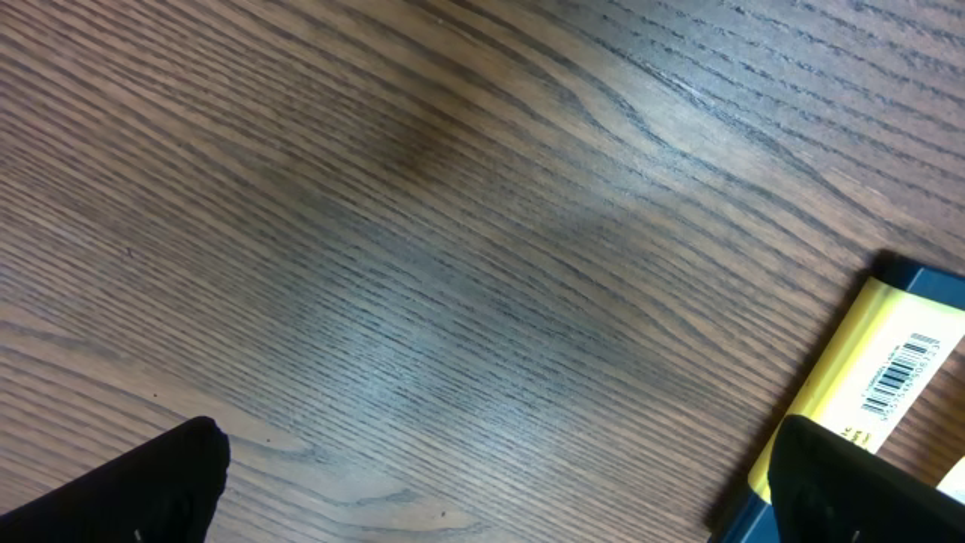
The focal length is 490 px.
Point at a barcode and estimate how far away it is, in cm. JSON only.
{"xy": [912, 355], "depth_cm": 13.2}
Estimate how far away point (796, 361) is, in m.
0.151
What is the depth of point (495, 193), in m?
0.142
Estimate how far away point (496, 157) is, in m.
0.138
